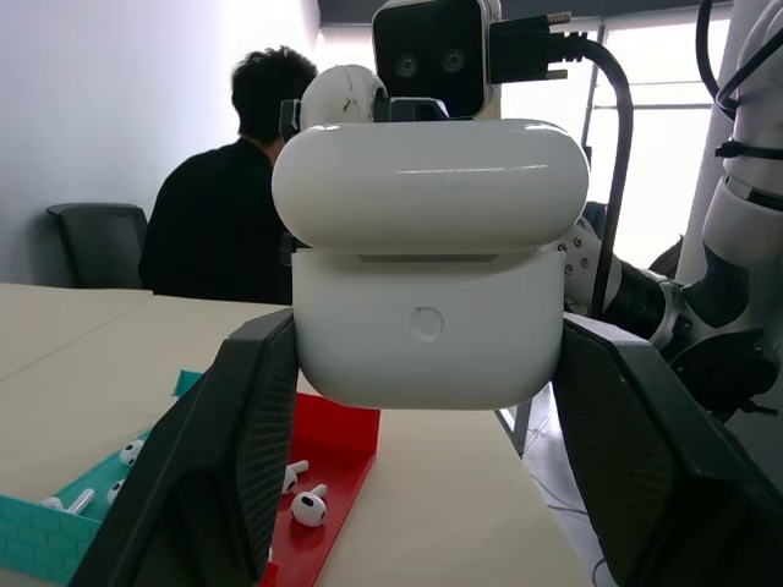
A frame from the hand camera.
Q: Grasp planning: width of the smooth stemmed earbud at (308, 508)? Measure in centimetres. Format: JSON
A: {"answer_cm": 1.8}
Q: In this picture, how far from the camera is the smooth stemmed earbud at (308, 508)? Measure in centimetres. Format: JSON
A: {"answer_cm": 25.6}
